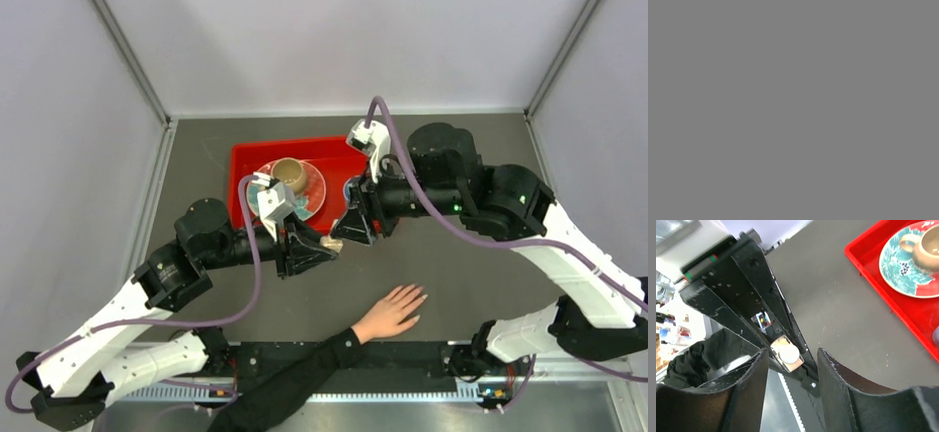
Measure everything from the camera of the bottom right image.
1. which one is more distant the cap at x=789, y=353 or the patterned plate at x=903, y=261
patterned plate
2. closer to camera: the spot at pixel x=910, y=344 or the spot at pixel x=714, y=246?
spot at pixel x=714, y=246
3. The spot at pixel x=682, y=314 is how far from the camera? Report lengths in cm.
77.4
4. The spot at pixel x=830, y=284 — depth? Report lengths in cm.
57.3
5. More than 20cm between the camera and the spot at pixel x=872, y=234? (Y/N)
Y.
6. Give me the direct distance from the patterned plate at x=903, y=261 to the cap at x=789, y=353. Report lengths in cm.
48.8
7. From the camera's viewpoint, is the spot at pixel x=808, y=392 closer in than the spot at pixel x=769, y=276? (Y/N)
N.
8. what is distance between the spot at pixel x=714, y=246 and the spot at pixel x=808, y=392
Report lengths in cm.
47.8
